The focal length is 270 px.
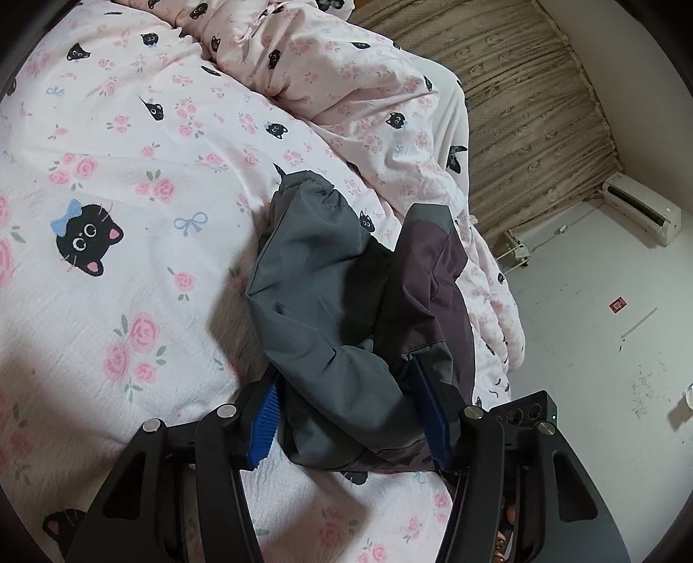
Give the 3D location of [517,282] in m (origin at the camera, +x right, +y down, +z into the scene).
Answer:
(1.387, -0.085, 1.854)

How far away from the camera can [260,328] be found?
0.100 m

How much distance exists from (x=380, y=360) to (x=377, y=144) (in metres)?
0.323

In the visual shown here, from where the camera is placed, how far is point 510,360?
2.408 ft

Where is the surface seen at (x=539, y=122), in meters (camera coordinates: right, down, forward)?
(1.537, -1.359, 1.375)

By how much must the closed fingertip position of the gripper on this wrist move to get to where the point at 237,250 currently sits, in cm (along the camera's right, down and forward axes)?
(-5.9, -5.7, 0.3)

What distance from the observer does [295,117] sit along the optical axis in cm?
33.4

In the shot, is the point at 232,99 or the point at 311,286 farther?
the point at 232,99

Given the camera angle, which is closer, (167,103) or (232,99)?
(167,103)

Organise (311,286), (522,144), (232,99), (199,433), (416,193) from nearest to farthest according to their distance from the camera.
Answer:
(199,433) → (311,286) → (232,99) → (416,193) → (522,144)

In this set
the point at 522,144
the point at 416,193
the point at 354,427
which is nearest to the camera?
the point at 354,427

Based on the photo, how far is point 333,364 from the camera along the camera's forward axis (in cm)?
10.0

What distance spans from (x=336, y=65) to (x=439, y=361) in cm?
36.6

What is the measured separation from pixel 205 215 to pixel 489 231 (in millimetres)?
2338

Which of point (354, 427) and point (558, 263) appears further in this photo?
point (558, 263)

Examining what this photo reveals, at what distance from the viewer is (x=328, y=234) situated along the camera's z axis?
13.9 centimetres

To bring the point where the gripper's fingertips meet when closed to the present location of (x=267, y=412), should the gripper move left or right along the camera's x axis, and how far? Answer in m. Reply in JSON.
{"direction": "left", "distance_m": 0.028}

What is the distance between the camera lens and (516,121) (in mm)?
1436

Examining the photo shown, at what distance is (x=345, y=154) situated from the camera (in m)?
0.338

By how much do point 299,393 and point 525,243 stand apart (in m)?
2.520

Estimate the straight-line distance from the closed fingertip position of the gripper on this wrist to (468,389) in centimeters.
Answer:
7.7

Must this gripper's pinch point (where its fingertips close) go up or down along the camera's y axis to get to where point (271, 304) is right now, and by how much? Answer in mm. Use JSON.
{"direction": "up", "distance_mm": 29}

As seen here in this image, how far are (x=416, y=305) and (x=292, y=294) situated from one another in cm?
5.9

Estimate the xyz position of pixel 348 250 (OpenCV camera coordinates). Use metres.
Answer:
(0.000, -0.024, 0.150)

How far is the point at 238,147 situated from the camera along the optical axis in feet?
0.602

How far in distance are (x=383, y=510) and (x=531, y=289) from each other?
212.3 centimetres
